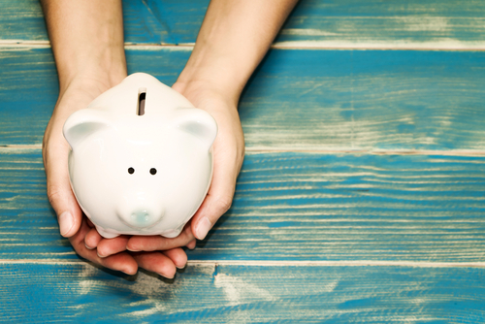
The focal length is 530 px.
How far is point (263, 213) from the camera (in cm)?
49.4
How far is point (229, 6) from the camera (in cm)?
50.7
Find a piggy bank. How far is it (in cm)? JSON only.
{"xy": [141, 158], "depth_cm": 34.0}
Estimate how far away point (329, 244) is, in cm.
49.0
